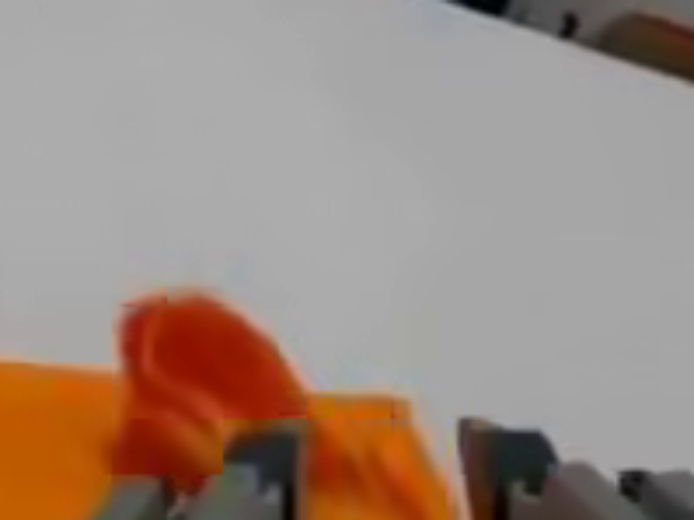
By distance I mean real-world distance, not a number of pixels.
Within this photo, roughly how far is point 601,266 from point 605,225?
3.8 cm

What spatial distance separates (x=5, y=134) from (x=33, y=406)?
14.2 cm

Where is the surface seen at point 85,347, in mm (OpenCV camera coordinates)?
(-80, 26, 351)

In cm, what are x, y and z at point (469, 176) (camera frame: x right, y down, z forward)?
(5.6, -3.9, 53.2)

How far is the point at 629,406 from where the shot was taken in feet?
1.462

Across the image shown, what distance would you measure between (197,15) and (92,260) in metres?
0.196

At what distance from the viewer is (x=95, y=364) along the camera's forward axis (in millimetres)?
348

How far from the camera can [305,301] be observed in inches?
16.23

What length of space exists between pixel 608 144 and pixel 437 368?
0.257 m

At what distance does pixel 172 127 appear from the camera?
461 mm

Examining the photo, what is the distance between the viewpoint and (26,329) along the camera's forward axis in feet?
1.137

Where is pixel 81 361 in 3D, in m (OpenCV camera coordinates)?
(-0.080, 0.030, 0.346)

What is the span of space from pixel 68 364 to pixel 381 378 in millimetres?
109

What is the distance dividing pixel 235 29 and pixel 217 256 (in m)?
0.174

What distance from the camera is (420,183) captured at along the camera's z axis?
20.00 inches

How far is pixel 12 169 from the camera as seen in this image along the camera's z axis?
400 millimetres

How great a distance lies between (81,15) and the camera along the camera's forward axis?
497mm

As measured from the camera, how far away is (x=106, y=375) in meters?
0.329
